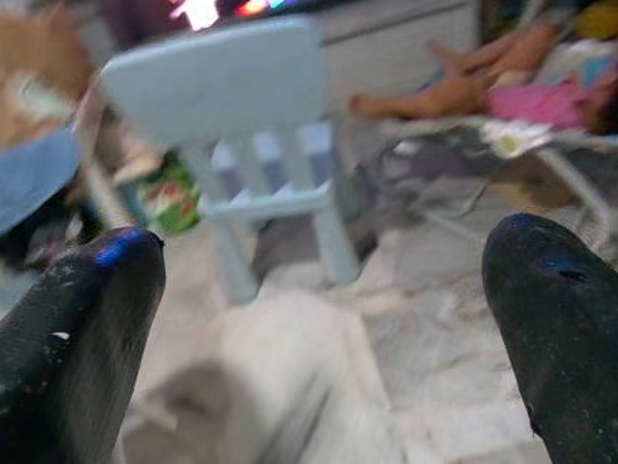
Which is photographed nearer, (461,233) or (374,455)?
(374,455)

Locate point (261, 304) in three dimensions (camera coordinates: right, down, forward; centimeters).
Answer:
(-10.7, 16.3, 115.1)

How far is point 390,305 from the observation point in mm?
1073

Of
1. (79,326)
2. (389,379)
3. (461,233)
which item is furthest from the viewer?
(461,233)

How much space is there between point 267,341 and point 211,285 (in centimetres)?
24.1

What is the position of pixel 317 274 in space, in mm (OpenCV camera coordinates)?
(20, 97, 1180)

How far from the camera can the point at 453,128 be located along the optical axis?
1.070 metres

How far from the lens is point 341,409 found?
0.926 m

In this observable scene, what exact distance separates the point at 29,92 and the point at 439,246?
39.06 inches

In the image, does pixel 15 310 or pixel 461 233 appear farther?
pixel 461 233

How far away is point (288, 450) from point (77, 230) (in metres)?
0.815

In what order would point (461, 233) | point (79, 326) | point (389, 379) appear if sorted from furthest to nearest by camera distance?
point (461, 233)
point (389, 379)
point (79, 326)

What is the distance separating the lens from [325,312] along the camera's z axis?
1095 mm

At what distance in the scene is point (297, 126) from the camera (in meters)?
0.850

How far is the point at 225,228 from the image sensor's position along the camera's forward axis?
41.13 inches

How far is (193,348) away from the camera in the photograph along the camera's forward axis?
1.098 m

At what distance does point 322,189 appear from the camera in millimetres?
970

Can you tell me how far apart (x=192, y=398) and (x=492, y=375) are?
564mm

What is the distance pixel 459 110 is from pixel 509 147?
0.417ft

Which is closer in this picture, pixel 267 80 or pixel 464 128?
pixel 267 80

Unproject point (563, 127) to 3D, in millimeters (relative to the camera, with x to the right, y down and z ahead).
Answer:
(458, -188, 934)

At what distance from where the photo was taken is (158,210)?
4.489 feet

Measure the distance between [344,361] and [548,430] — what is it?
0.943 meters
